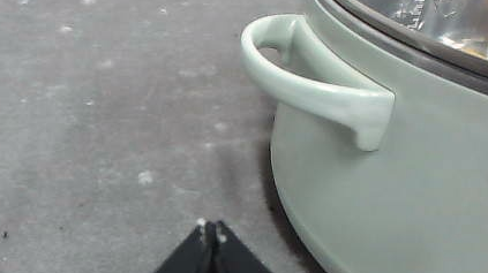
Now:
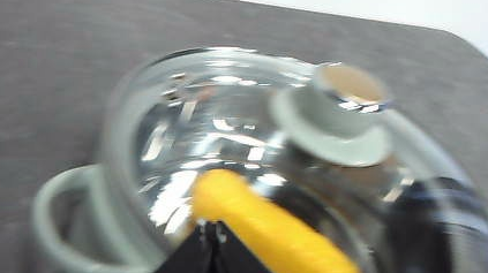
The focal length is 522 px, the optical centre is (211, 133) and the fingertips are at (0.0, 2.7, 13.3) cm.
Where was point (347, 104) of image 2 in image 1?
out of view
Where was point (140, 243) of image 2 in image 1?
[377, 65]
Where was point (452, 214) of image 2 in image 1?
out of view
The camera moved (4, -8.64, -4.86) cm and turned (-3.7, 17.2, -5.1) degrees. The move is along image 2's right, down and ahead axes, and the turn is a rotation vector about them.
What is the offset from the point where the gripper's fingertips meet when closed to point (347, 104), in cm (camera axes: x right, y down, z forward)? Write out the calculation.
Same point in image 1: out of view, so can't triangulate
Depth ≈ 27.0 cm
Right of the camera = (x - centre x) × depth / focal length = (347 - 211) × 27.0 / 522 = 7.0 cm
Down from the camera = (y - centre y) × depth / focal length = (104 - 133) × 27.0 / 522 = -1.5 cm
From the fingertips = (right, down, depth) - fingertips = (7.0, -1.5, 27.0) - (0.0, 2.7, 13.3) = (7.0, -4.2, 13.7) cm
Between the fingers? no
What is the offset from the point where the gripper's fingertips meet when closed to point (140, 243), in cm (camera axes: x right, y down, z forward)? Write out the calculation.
Same point in image 1: (377, 65)
Lens distortion: small
Corrected for the turn = (377, 65) rotated by (3.7, -17.2, 5.1) degrees = (222, 42)
Parallax in y = 42 - 243 = -201 px
Pixels from centre = 42 - 133 = -91 px
Depth = (focal length × move down - pixels from centre × move ahead) / parallax = (522 × (-8.64) - (-91) × (-4.86)) / (-201) = (-4510.08 - 442.26) / (-201) = -4952.34 / (-201) = 24.6 cm
Right of the camera = (x - centre x) × depth / focal length = (140 - 211) × 24.6 / 522 = -3.3 cm
Down from the camera = (y - centre y) × depth / focal length = (243 - 133) × 24.6 / 522 = 5.2 cm
From the fingertips = (right, down, depth) - fingertips = (-3.3, 5.2, 24.6) - (0.0, 2.7, 13.3) = (-3.3, 2.5, 11.3) cm
Between the fingers? no
